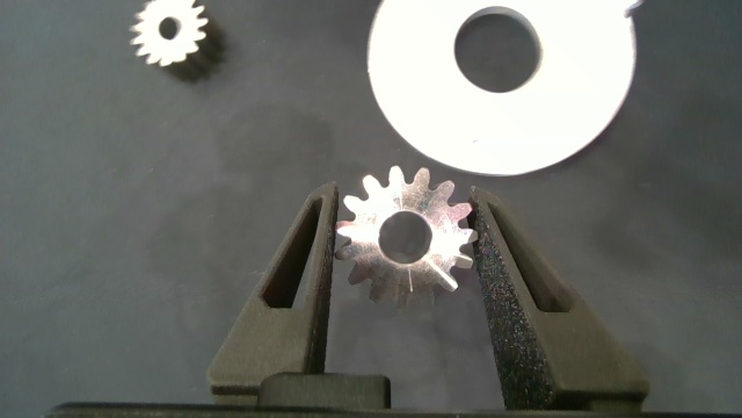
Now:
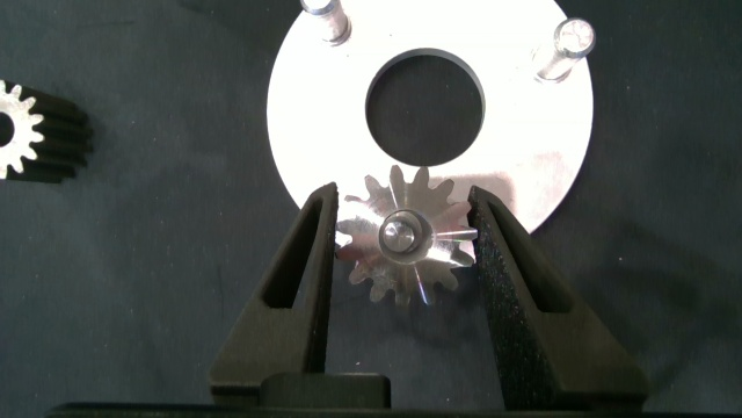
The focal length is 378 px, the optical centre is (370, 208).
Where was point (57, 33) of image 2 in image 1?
out of view
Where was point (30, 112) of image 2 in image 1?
[199, 16]
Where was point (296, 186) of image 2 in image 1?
[389, 100]
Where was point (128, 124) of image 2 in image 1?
[258, 43]
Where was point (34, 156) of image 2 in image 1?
[194, 49]
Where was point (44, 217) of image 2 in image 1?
[178, 108]
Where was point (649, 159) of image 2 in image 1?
[673, 110]
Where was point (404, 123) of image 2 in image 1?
[479, 63]
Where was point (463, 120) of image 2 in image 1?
[522, 66]
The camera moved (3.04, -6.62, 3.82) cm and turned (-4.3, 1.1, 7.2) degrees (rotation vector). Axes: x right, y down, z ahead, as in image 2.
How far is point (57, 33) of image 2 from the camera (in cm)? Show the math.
In image 1: out of view, so can't triangulate
Depth by eye ≈ 18.0 cm
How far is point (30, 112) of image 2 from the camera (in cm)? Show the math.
In image 1: (199, 16)
Lens distortion: small
Without the rotation = (199, 16) rotated by (4.3, -1.1, -7.2) degrees = (157, 2)
Parallax in x = 157 − 30 = 127 px
Pixels from centre = 157 − 370 = -213 px
Depth = (focal length × move right − pixels from centre × move ahead) / parallax = (378 × 3.04 − (-213) × 3.82) / 127 = (1149.12 − (-813.66)) / 127 = 1962.78 / 127 = 15.5 cm
